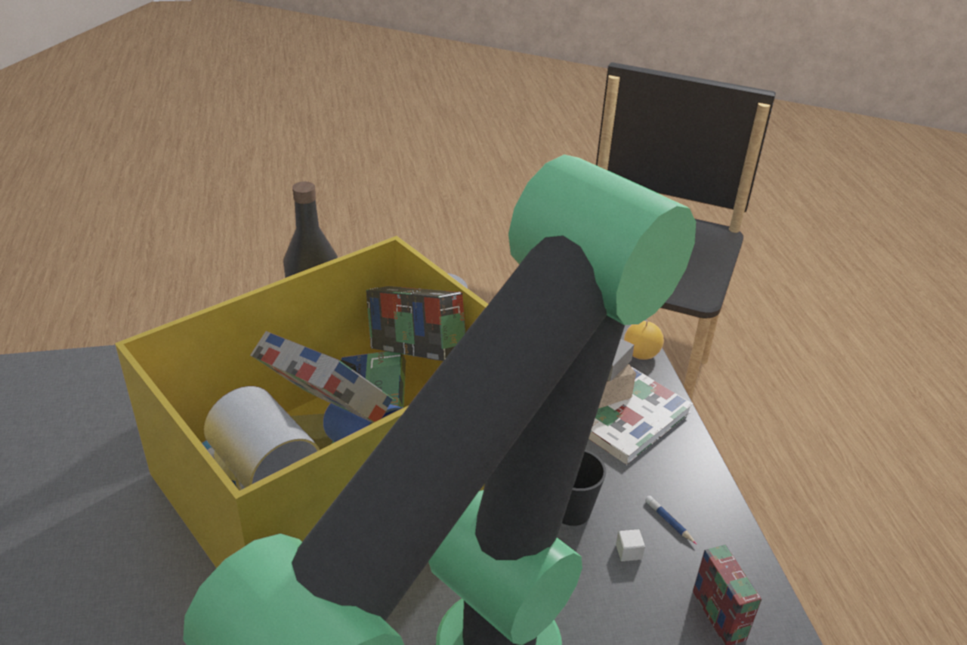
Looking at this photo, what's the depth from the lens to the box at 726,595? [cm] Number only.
99.6

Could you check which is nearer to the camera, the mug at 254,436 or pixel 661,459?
mug at 254,436

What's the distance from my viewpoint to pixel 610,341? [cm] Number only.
75.1

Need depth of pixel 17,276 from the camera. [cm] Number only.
293.9

